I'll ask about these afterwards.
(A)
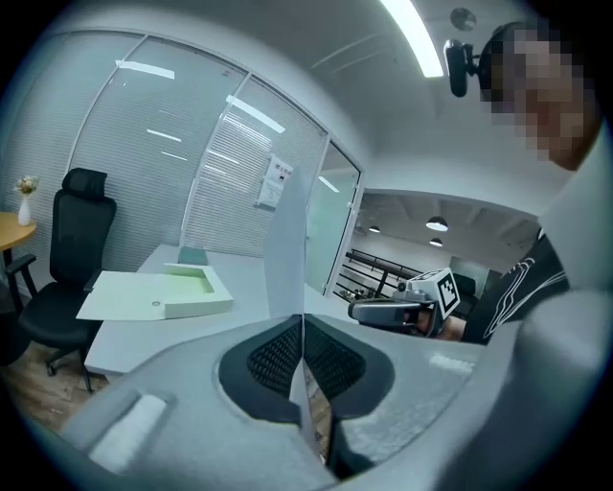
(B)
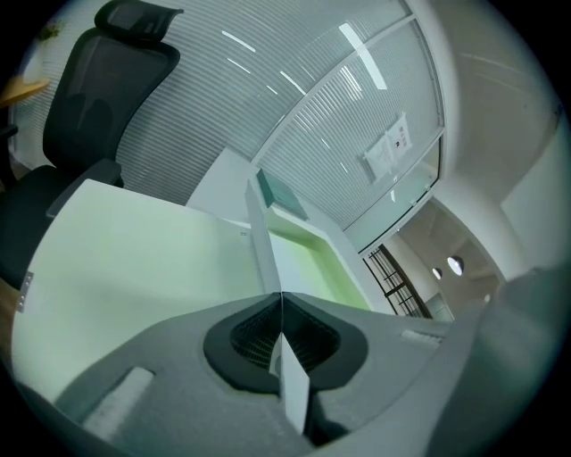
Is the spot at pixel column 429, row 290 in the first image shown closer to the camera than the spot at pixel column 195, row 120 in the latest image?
Yes.
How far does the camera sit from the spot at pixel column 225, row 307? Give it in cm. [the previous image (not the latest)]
46.7 cm.
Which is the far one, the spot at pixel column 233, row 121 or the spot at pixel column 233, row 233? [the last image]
The spot at pixel column 233, row 121.
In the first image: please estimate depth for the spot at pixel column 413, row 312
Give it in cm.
17.5 cm.
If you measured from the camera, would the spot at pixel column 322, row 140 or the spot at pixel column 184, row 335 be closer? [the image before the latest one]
The spot at pixel column 184, row 335.
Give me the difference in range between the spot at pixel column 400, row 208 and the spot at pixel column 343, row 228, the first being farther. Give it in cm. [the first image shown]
166.5 cm.
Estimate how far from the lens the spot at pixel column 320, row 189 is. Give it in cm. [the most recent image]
89.4 cm.
